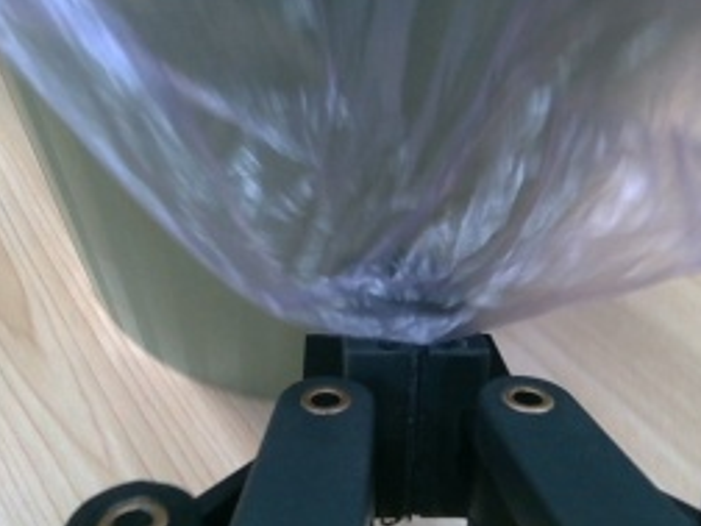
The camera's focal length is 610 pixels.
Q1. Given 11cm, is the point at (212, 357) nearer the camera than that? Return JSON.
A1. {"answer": false}

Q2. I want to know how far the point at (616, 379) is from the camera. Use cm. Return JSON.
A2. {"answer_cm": 20.7}

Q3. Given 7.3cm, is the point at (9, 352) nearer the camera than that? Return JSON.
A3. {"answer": false}

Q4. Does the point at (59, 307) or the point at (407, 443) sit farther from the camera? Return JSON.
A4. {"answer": "point at (59, 307)"}

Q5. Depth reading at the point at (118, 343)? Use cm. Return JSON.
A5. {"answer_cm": 18.8}

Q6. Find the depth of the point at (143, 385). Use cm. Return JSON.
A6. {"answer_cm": 18.0}

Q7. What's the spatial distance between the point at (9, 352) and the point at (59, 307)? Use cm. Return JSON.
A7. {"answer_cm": 2.0}

